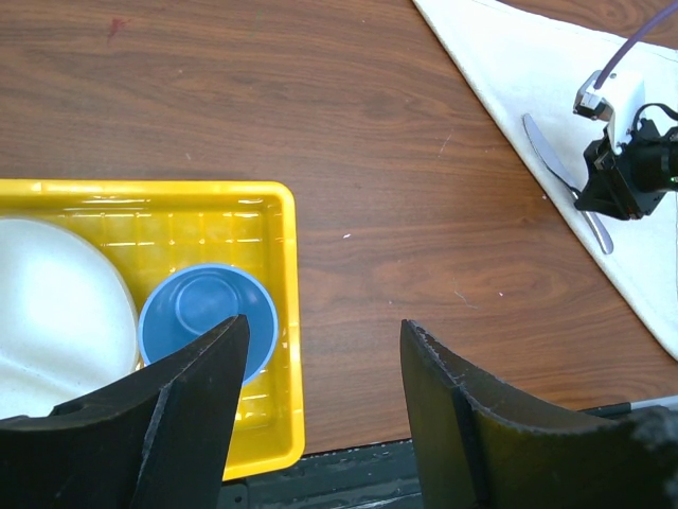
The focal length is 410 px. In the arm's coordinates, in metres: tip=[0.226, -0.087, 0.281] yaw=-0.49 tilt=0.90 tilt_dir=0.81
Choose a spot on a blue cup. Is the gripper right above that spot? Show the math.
Blue cup: at (203, 294)
Where the gripper would land: (265, 297)
Gap right in the image ~ -0.039 m
Gap up in the image ~ -0.004 m
Image right, in the arm's axes = (cos(yaw), sin(yaw)) = (cos(-0.49), sin(-0.49)) = (0.882, -0.471)
Image up, in the arm's axes = (-sin(yaw), cos(yaw)) = (0.471, 0.882)
Move = gap right * image right + gap up * image up = -0.039 * (0.882, -0.471) + (-0.004) * (0.471, 0.882) = (-0.036, 0.015) m
Goal = tip + move = (0.226, -0.087) + (-0.036, 0.015) = (0.190, -0.072) m
Distance to move = sqrt((-0.036)**2 + 0.015**2) = 0.039 m
Lined up (within 0.02 m)? 0.039 >= 0.02, so no
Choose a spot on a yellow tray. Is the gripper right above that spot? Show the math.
Yellow tray: at (156, 228)
Where the gripper would land: (265, 297)
Gap right in the image ~ -0.080 m
Gap up in the image ~ 0.055 m
Image right, in the arm's axes = (cos(yaw), sin(yaw)) = (cos(-0.49), sin(-0.49)) = (0.882, -0.471)
Image up, in the arm's axes = (-sin(yaw), cos(yaw)) = (0.471, 0.882)
Move = gap right * image right + gap up * image up = -0.080 * (0.882, -0.471) + 0.055 * (0.471, 0.882) = (-0.045, 0.086) m
Goal = tip + move = (0.226, -0.087) + (-0.045, 0.086) = (0.181, -0.001) m
Distance to move = sqrt((-0.045)**2 + 0.086**2) = 0.097 m
Lined up (within 0.02 m)? 0.097 >= 0.02, so no
